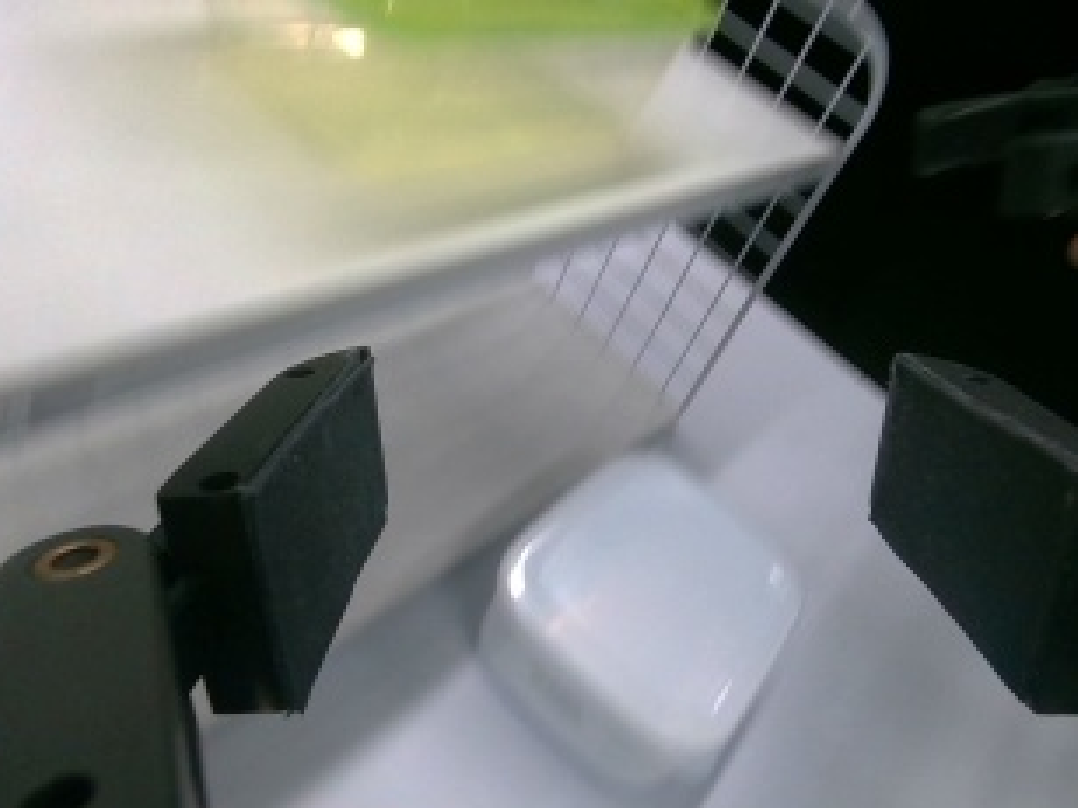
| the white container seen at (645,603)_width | 11 centimetres |
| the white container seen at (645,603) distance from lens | 31 centimetres |
